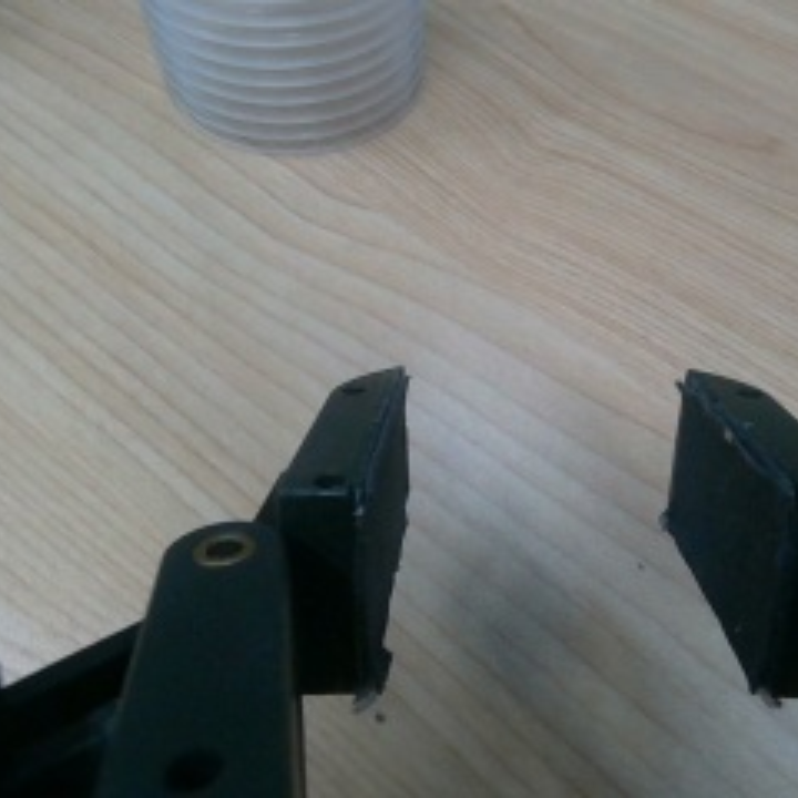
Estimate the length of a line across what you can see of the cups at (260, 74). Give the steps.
True size ≈ 6.3 cm
Edges: (167, 74), (420, 74)
Size in pixels = 420 − 167 = 253 px
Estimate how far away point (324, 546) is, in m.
0.072
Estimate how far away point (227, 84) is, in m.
0.170
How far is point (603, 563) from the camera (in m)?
0.132
